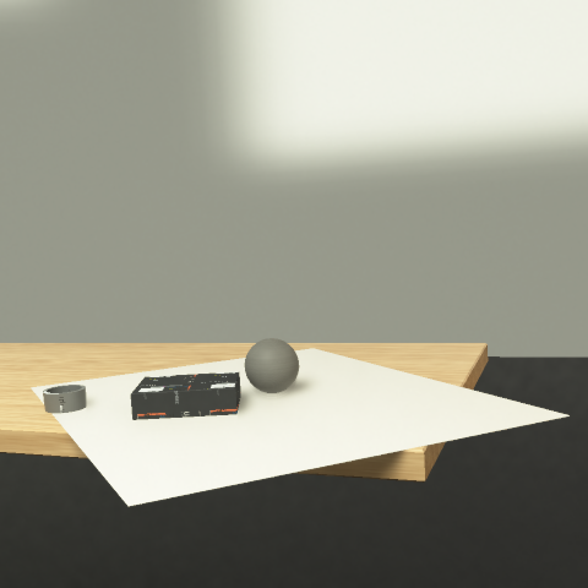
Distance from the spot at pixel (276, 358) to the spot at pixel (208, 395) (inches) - 4.2 in
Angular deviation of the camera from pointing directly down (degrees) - 84 deg
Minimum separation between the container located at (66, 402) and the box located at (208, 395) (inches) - 2.8 in
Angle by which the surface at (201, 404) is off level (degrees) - 90 deg
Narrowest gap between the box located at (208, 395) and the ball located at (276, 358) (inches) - 0.3 in
